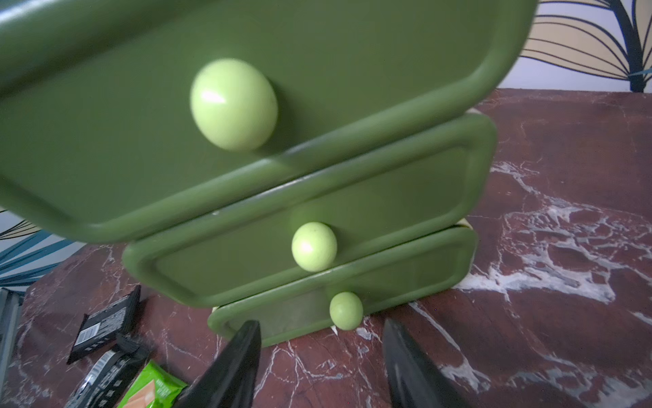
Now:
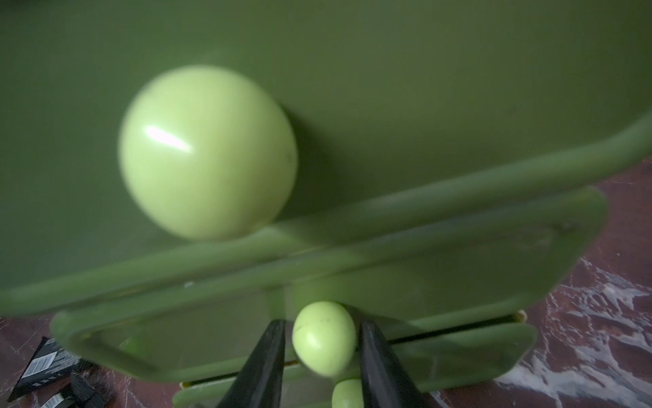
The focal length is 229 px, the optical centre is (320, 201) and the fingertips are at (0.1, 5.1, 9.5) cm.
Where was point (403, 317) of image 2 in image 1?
[372, 233]
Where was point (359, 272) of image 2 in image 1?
[333, 194]
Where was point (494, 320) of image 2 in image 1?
[441, 229]
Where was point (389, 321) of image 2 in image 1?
[362, 238]
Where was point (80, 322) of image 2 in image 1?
[143, 251]
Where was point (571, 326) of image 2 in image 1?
[520, 241]
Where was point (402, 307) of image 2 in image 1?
[369, 224]
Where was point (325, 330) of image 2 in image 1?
[309, 234]
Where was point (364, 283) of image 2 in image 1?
[338, 204]
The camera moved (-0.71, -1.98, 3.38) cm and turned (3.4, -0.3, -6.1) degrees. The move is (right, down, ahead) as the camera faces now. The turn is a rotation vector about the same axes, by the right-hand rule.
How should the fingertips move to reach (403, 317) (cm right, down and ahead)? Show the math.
Same point in image 1: (372, 233)
Lens distortion: small, but non-square pixels can throw off triangulation
Depth by eye: about 9.6 cm
Right of the camera: about 3.5 cm
Down from the camera: about 4.5 cm
Offset = (right, down, depth) - fingertips = (3.5, 4.5, 9.6) - (0.1, 5.1, 9.5) = (3.4, -0.6, 0.1) cm
Is that point where the fingertips would close? maybe
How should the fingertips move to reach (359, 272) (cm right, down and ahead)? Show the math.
Same point in image 1: (333, 194)
Lens distortion: small, but non-square pixels can throw off triangulation
Depth by eye: about 7.8 cm
Right of the camera: about 1.3 cm
Down from the camera: about 2.2 cm
Offset = (right, down, depth) - fingertips = (1.3, 2.2, 7.8) - (0.1, 5.1, 9.5) = (1.2, -2.9, -1.7) cm
Is that point where the fingertips would close? no
